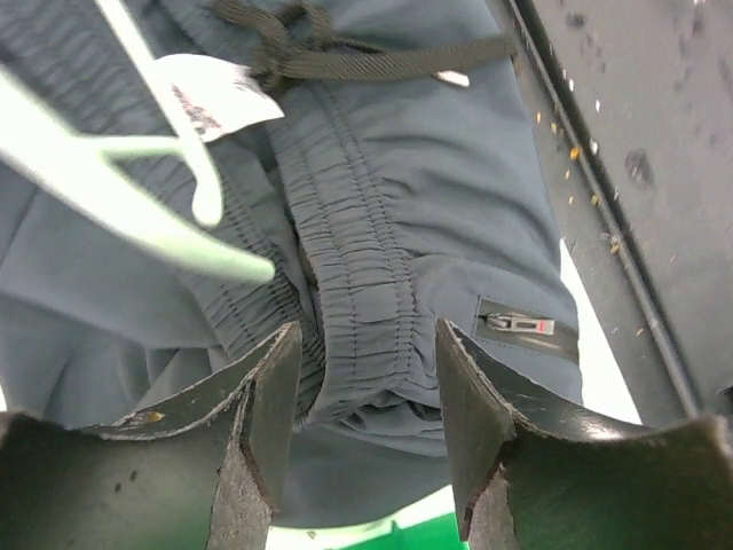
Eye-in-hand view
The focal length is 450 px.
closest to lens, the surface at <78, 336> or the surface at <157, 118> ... the surface at <157, 118>
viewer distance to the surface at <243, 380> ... 3.7 inches
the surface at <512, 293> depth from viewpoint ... 7.4 inches
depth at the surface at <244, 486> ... 3.3 inches
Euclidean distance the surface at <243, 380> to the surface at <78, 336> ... 7.7 inches
